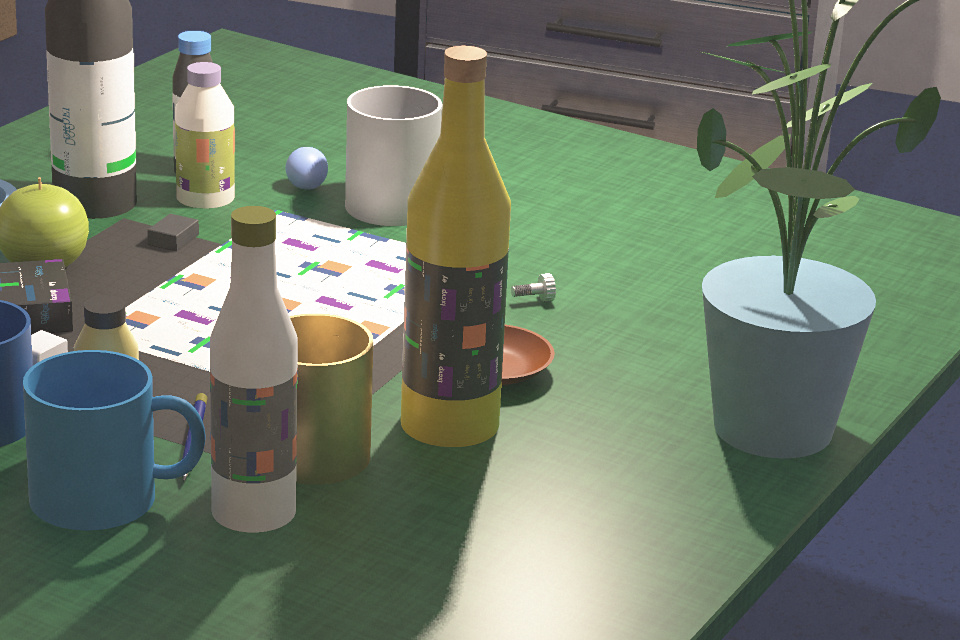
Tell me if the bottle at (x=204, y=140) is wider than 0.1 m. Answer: no
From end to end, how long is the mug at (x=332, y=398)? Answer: 0.12 m
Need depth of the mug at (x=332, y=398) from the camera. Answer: 1.65 m
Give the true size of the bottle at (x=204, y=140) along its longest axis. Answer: 0.13 m
